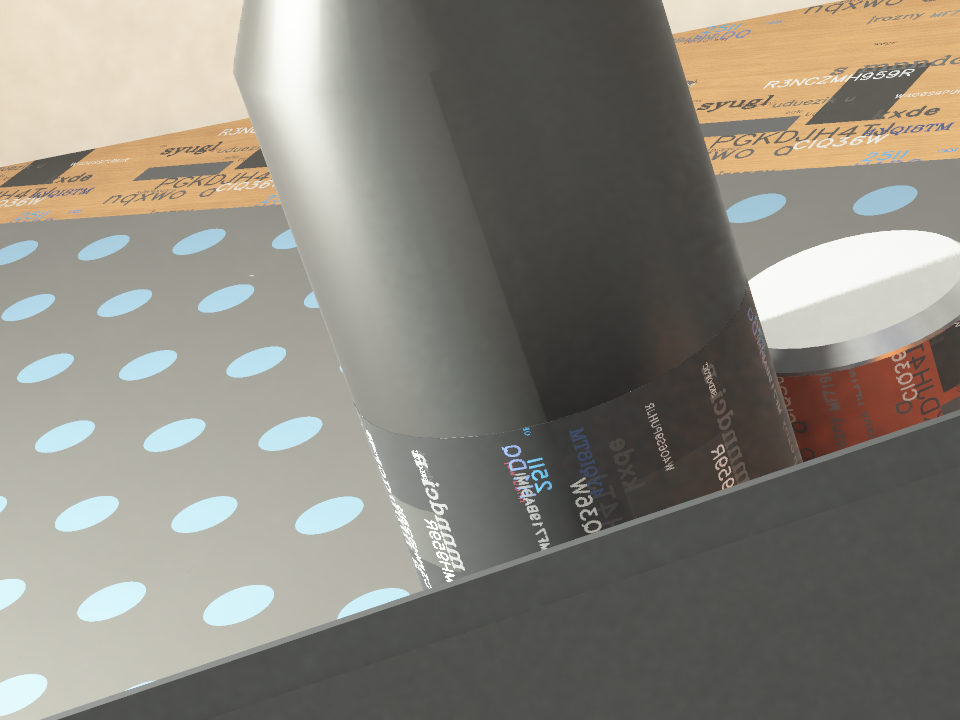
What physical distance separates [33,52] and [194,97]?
0.686 ft

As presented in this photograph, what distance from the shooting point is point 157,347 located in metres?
1.162

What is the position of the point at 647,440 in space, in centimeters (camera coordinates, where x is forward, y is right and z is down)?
(62.2, 3.4, 1.6)

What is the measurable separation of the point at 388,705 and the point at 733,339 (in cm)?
15.1

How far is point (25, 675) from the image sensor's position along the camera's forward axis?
37.26 inches

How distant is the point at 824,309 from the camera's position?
705 mm

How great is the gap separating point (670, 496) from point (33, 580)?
42.5 cm

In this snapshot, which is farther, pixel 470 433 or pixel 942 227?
pixel 942 227

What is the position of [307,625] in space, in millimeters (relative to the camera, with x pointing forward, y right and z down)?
(918, -52, 79)

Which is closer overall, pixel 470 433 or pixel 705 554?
pixel 705 554

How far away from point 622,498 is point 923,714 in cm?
12.8

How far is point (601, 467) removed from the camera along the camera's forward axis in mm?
622

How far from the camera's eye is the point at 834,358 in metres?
0.686

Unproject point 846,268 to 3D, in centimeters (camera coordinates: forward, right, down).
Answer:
(72.2, 8.6, -2.2)

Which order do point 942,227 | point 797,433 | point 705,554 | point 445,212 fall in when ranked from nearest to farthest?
point 705,554 → point 445,212 → point 797,433 → point 942,227

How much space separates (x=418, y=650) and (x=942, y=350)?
21.4 centimetres

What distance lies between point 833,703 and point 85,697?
449 millimetres

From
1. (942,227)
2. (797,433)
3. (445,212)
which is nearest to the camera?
(445,212)

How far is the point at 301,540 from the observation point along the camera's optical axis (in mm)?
972

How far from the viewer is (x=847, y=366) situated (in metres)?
0.685

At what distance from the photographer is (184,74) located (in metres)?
3.675

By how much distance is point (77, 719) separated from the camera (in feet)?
1.697

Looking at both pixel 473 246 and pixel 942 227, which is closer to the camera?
pixel 473 246
